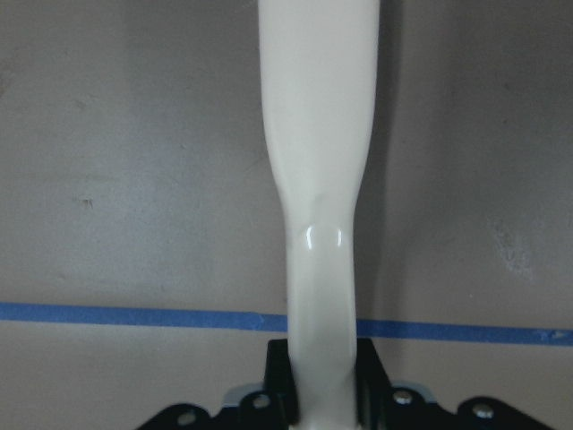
1. Say which is nearer to the lens: the spot at pixel 179,241 or the spot at pixel 346,268.
spot at pixel 346,268
2. Which is the far one, the spot at pixel 297,355 or the spot at pixel 527,223?
spot at pixel 527,223
3. Any idea how far the spot at pixel 381,146 is from the spot at pixel 78,232? Measure in cm. Leave out the unit.
15.4
4. In this picture, how far from the camera is the spot at pixel 235,93? Measure in cm. Leave out the unit.
19.2
5. i need the depth for the spot at pixel 78,232
Measure in cm. Leave out the unit.
20.4
6. How far is it from the spot at pixel 179,241 over to the spot at pixel 527,223? Measure in cm. Leave out the unit.
17.8
7. From where this photo was taken, how far away is the spot at pixel 381,146? Measure in cm. Leave out the unit.
20.1
